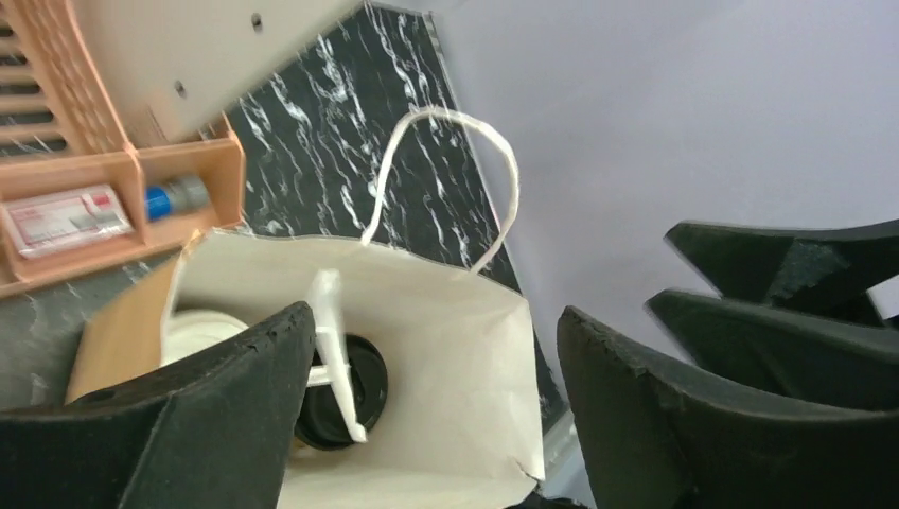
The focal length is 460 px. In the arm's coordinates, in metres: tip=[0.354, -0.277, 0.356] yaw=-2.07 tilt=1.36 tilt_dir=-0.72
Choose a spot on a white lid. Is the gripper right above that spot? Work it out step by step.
White lid: pixel (200, 328)
Spot straight below the gripper: (145, 391)
Error right in the picture ≈ -0.013 m, ignoring height (the point only appears right of the landing spot because of the viewpoint)
Error up in the picture ≈ 0.026 m
Picture right, in the arm's axes = (cos(yaw), sin(yaw)) = (cos(-2.07), sin(-2.07)) = (-0.479, -0.878)
Picture up, in the arm's axes = (-sin(yaw), cos(yaw)) = (0.878, -0.479)
Move = error right × picture right + error up × picture up = -0.013 × (-0.479, -0.878) + 0.026 × (0.878, -0.479) = (0.029, -0.001) m
Target = tip + move = (0.354, -0.277) + (0.029, -0.001) = (0.383, -0.278) m
Length of the move = √(0.029² + (-0.001)²) = 0.029 m
Lined up (within 0.02 m)? 0.029 ≥ 0.02, so no
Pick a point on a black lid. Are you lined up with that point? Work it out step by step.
Black lid: pixel (319, 428)
Spot straight below the gripper: (145, 391)
Error right in the picture ≈ 0.084 m
Error up in the picture ≈ -0.028 m
Picture right, in the arm's axes = (cos(yaw), sin(yaw)) = (cos(-2.07), sin(-2.07)) = (-0.479, -0.878)
Picture up, in the arm's axes = (-sin(yaw), cos(yaw)) = (0.878, -0.479)
Move = error right × picture right + error up × picture up = 0.084 × (-0.479, -0.878) + (-0.028) × (0.878, -0.479) = (-0.065, -0.060) m
Target = tip + move = (0.354, -0.277) + (-0.065, -0.060) = (0.289, -0.337) m
Length of the move = √((-0.065)² + (-0.060)²) = 0.088 m
Lined up (within 0.02 m)? 0.088 ≥ 0.02, so no
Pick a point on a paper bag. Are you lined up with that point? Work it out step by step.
Paper bag: pixel (451, 455)
Spot straight below the gripper: (145, 391)
Error right in the picture ≈ 0.155 m
Error up in the picture ≈ -0.046 m
Picture right, in the arm's axes = (cos(yaw), sin(yaw)) = (cos(-2.07), sin(-2.07)) = (-0.479, -0.878)
Picture up, in the arm's axes = (-sin(yaw), cos(yaw)) = (0.878, -0.479)
Move = error right × picture right + error up × picture up = 0.155 × (-0.479, -0.878) + (-0.046) × (0.878, -0.479) = (-0.115, -0.114) m
Target = tip + move = (0.354, -0.277) + (-0.115, -0.114) = (0.239, -0.391) m
Length of the move = √((-0.115)² + (-0.114)²) = 0.162 m
Lined up (within 0.02 m)? 0.162 ≥ 0.02, so no
